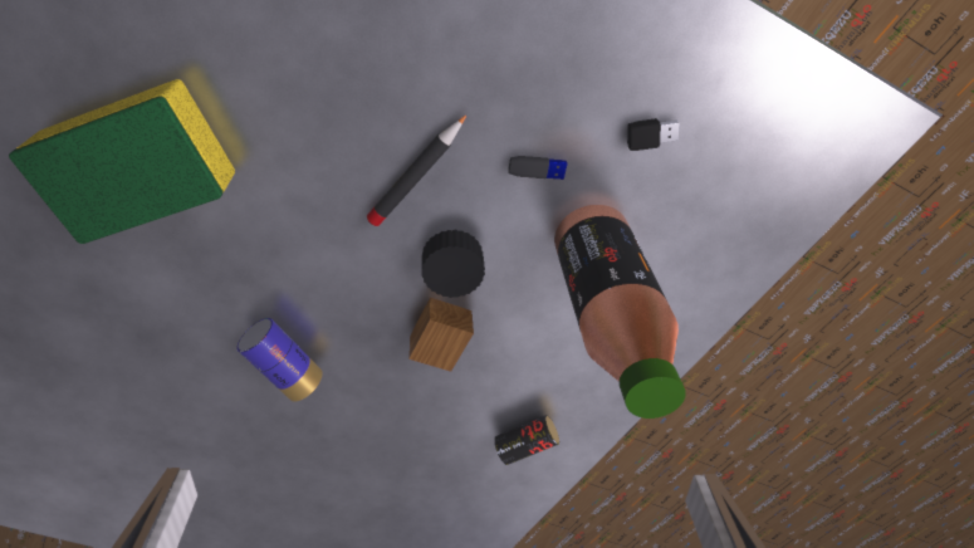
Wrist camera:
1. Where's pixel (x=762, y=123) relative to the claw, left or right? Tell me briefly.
Right!
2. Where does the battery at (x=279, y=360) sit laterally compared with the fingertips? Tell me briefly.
12.1 cm to the left.
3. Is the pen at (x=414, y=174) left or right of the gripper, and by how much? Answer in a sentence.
It comes to 1.9 cm to the left.
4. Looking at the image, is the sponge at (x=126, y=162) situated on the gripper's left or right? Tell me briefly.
Left.
